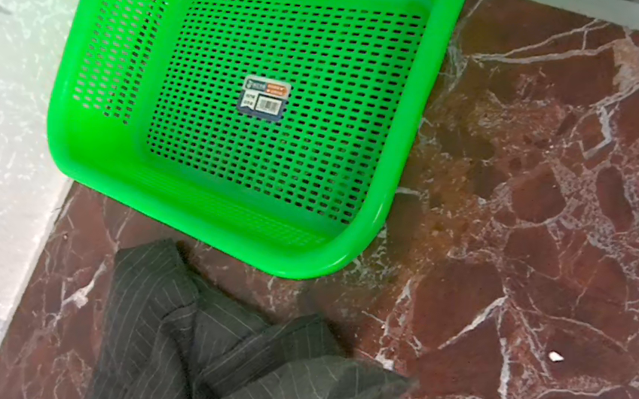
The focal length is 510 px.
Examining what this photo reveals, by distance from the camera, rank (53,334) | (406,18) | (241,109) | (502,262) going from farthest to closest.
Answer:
(53,334) > (241,109) > (406,18) > (502,262)

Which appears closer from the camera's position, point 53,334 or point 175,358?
point 175,358

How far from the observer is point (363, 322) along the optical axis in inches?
16.35

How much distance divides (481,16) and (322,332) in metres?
0.261

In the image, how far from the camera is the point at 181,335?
0.458 m

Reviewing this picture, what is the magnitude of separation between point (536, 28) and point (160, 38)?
0.372 meters

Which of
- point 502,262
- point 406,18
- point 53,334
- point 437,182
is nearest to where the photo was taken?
point 502,262

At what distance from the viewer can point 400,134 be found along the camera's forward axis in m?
0.326

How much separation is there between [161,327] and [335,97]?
0.831ft

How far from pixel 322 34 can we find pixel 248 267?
211mm

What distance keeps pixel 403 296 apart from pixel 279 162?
0.159 metres

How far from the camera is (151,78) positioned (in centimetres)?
56.0

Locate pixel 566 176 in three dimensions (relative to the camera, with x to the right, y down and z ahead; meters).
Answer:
(0.163, -0.013, 0.376)

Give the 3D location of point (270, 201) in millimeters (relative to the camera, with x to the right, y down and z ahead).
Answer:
(-49, 3, 470)

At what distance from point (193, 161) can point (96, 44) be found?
153 millimetres

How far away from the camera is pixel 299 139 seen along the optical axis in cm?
46.7

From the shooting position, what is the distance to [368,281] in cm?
42.0

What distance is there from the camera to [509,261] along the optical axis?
38.0 centimetres

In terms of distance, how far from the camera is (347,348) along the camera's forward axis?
0.417 m

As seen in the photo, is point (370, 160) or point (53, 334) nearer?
point (370, 160)

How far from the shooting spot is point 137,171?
0.527 meters

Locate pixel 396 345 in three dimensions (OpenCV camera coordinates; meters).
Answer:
(0.057, 0.107, 0.401)
